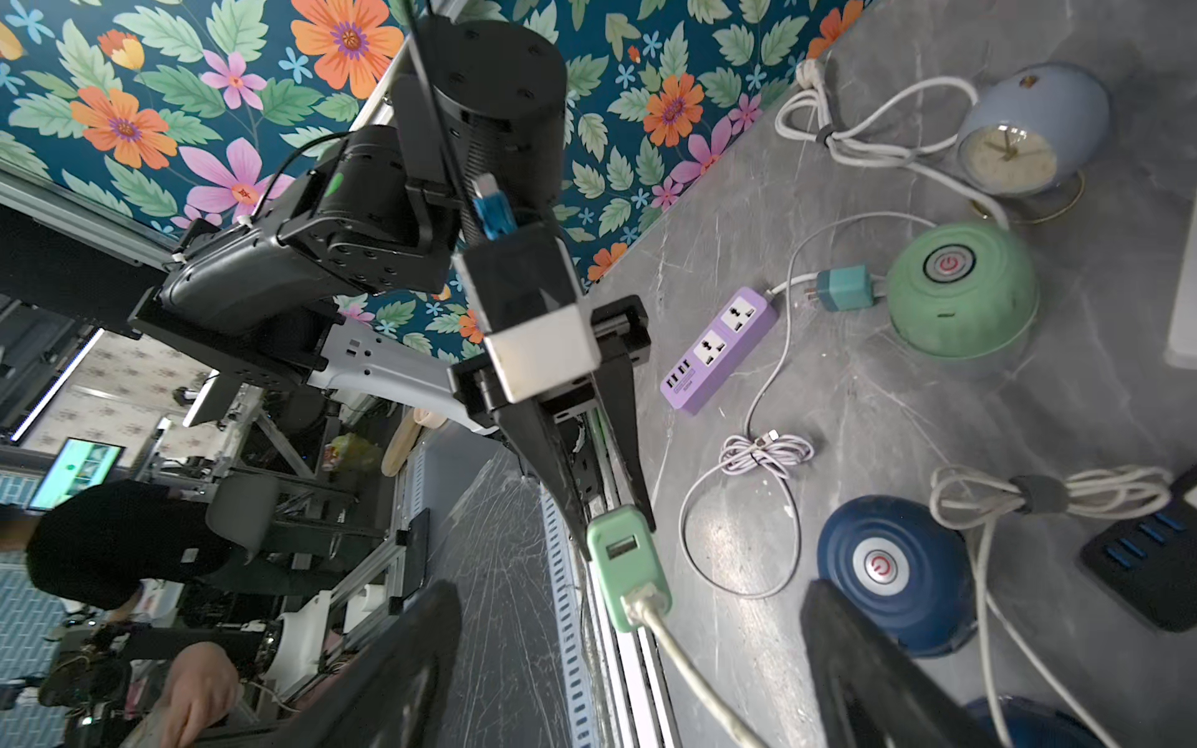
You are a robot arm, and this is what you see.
> Measure longest side of the purple power strip. (Unit: mm) Format: JSON
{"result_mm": 158}
> Quick check: width of the purple power strip? (Unit: mm) Format: JSON
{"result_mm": 56}
> Depth estimate for the pale green plug adapter, please. (Unit: mm) Format: JSON
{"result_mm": 178}
